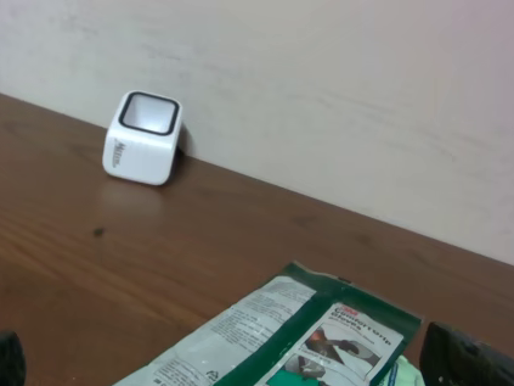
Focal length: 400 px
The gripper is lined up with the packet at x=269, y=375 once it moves 3.6 centimeters right and 14.0 centimeters down.
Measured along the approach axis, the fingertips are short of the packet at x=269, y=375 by 13.0 centimeters.
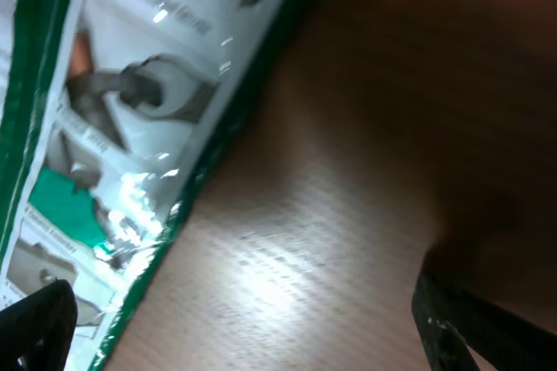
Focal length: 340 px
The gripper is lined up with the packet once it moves 5.0 centimeters left and 5.2 centimeters up.
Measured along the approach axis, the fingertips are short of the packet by 4.6 centimeters.
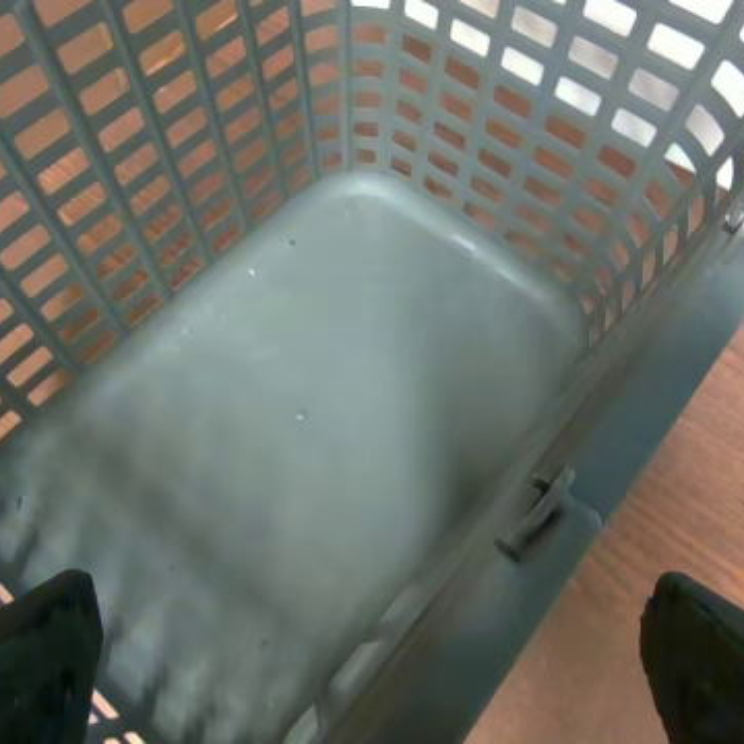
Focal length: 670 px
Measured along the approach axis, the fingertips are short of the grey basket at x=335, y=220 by 42.1 centimeters.
